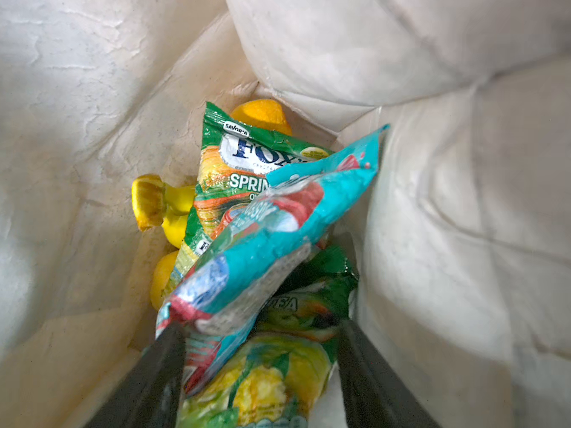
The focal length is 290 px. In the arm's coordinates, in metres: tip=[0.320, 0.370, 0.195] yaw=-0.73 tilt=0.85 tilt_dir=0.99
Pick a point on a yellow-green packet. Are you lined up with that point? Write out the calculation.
Yellow-green packet: at (267, 381)
Going straight down, the gripper lands at: (280, 319)
Offset right in the picture ≈ -0.003 m
Offset up in the picture ≈ -0.020 m
Picture right, in the arm's axes = (cos(yaw), sin(yaw)) = (cos(-0.73), sin(-0.73)) = (0.745, -0.667)
Picture up, in the arm's axes = (-sin(yaw), cos(yaw)) = (0.667, 0.745)
Move = offset right × picture right + offset up × picture up = -0.003 × (0.745, -0.667) + (-0.020) × (0.667, 0.745) = (-0.016, -0.013) m
Goal = tip + move = (0.320, 0.370) + (-0.016, -0.013) = (0.304, 0.357) m
Length of the move = √((-0.016)² + (-0.013)²) = 0.021 m
Lined up (within 0.02 m)? 0.021 ≥ 0.02, so no
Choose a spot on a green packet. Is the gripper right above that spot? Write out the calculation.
Green packet: at (241, 164)
Going straight down, the gripper lands at: (280, 319)
Offset right in the picture ≈ -0.028 m
Offset up in the picture ≈ 0.099 m
Picture right, in the arm's axes = (cos(yaw), sin(yaw)) = (cos(-0.73), sin(-0.73)) = (0.745, -0.667)
Picture up, in the arm's axes = (-sin(yaw), cos(yaw)) = (0.667, 0.745)
Move = offset right × picture right + offset up × picture up = -0.028 × (0.745, -0.667) + 0.099 × (0.667, 0.745) = (0.045, 0.092) m
Goal = tip + move = (0.320, 0.370) + (0.045, 0.092) = (0.365, 0.462) m
Length of the move = √(0.045² + 0.092²) = 0.102 m
Lined up (within 0.02 m)? 0.102 ≥ 0.02, so no
